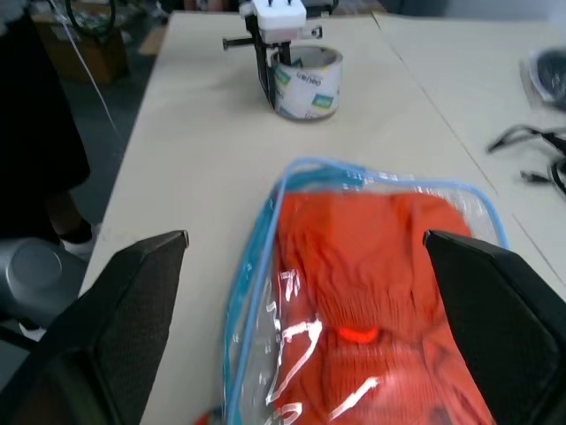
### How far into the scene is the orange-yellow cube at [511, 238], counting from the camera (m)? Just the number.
can't see any orange-yellow cube

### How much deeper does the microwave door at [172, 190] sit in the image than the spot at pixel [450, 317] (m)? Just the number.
no microwave door visible

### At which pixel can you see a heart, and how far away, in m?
can't see any heart

### Locate any cloth and estimate the distance from the camera (m).
[371, 300], 0.233 m

